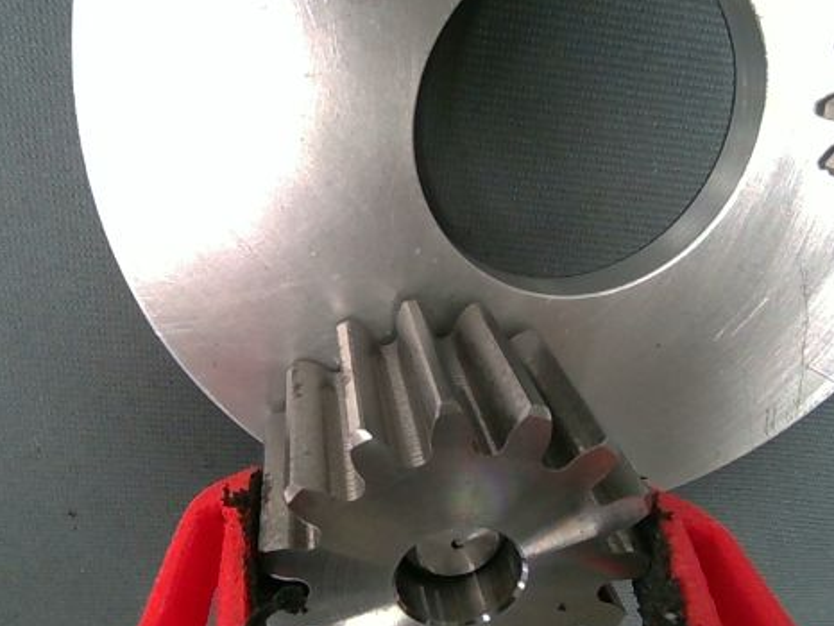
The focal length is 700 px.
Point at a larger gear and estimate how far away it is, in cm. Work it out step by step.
Location: (455, 507)
Opposite edges: (265, 494), (642, 518)
Size in the image = √((642 − 265)² + (518 − 494)²) = 378 px
True size ≈ 4.5 cm
Depth = focal length × true size ÷ size in the image = 700 × 4.5 ÷ 378 = 8.3 cm
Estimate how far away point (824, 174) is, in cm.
9.9
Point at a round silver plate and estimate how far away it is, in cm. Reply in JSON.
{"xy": [251, 42], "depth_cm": 8.3}
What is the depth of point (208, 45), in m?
0.082
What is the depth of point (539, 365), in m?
0.094
